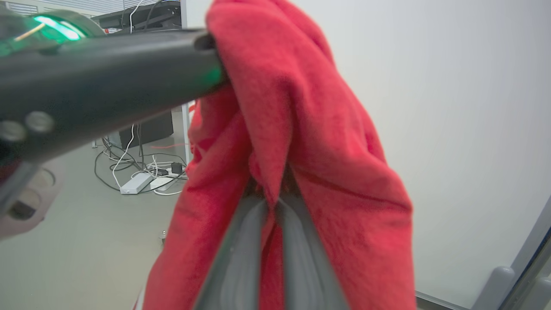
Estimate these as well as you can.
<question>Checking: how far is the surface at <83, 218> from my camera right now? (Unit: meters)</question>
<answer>0.89m</answer>
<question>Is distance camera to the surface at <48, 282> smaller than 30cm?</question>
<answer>no</answer>
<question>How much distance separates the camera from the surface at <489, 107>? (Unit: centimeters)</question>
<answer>40cm</answer>
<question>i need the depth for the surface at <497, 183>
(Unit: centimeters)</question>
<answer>43cm</answer>
